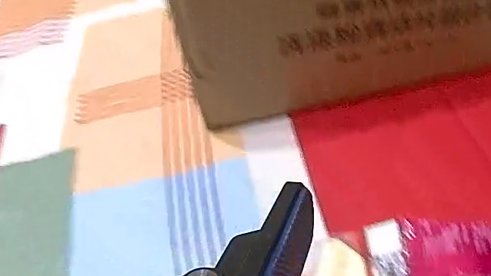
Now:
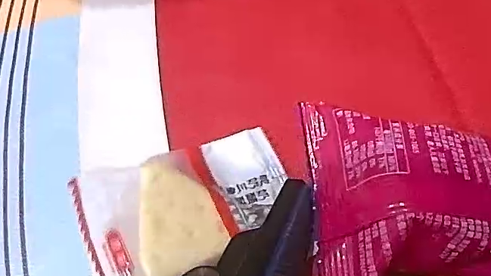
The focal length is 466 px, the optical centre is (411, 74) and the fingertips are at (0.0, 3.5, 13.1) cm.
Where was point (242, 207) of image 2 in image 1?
[383, 271]
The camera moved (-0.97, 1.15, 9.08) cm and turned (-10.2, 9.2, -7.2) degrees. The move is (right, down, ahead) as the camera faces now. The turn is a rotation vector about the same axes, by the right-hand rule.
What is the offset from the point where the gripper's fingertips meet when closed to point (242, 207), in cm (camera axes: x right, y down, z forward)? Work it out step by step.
In image 1: (383, 271)
Lens distortion: too large to triangulate
Estimated depth ≈ 11.6 cm
Right of the camera ≈ -4.5 cm
Down from the camera ≈ 3.6 cm
Offset = (right, down, depth) - fingertips = (-4.5, 3.6, 11.6) - (0.0, 3.5, 13.1) = (-4.5, 0.1, -1.5) cm
If I closed now, would that point be between the fingertips? maybe
